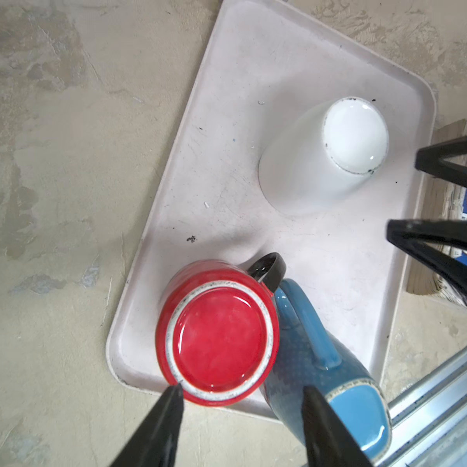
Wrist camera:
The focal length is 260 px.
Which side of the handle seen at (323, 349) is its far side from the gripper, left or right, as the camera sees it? right
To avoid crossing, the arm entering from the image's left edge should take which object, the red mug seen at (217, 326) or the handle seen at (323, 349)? the red mug
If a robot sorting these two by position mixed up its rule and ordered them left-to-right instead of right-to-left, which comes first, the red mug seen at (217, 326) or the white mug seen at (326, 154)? the red mug
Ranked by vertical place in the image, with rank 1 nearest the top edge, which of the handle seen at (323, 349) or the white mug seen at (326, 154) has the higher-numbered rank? the handle
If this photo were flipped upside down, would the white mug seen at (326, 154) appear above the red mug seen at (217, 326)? no
